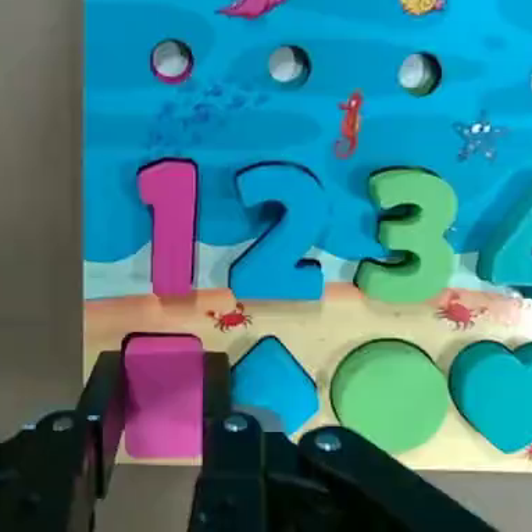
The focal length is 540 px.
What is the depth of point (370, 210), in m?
0.15
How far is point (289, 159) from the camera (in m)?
0.15
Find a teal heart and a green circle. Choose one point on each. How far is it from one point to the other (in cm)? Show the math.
Teal heart: at (514, 396), depth ≈ 16.0 cm
Green circle: at (391, 396), depth ≈ 16.0 cm
Gap across the image ≈ 3.7 cm
Depth gap = 16.0 - 16.0 = 0.0 cm
Distance = √(gap across the image² + depth gap²) = √(3.7² + 0.0²) = 3.7 cm
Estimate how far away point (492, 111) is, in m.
0.15
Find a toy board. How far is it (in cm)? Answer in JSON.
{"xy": [360, 109], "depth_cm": 14.9}
